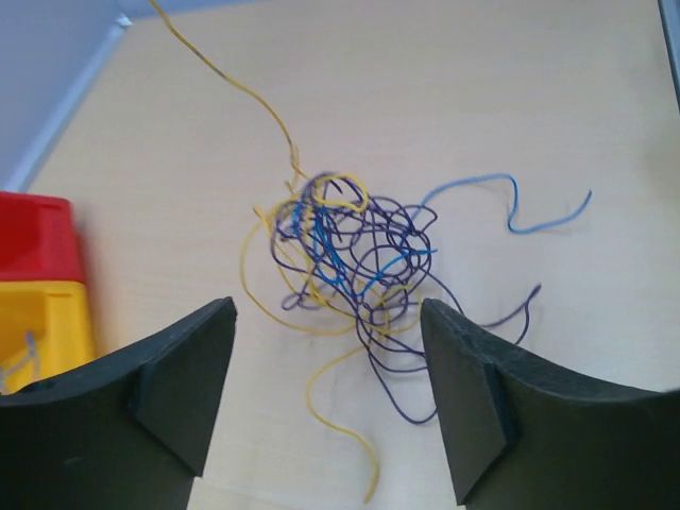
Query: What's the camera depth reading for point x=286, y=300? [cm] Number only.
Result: 35.4
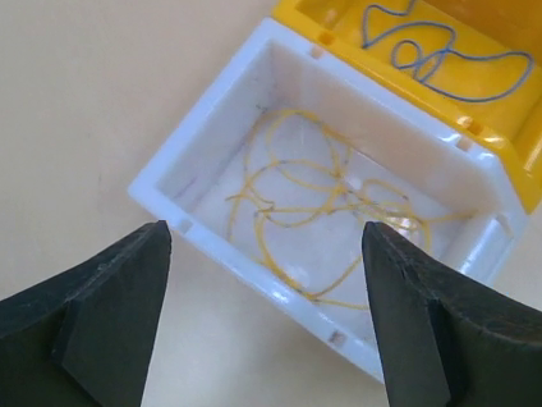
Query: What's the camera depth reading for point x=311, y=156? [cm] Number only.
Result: 32.1
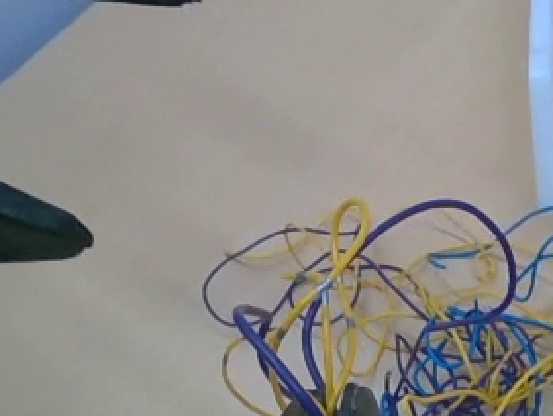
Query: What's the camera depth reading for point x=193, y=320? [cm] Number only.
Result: 43.8
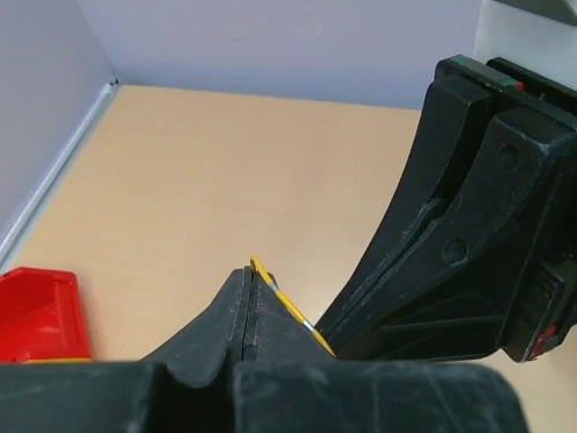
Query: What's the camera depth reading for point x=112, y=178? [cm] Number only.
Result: 66.7
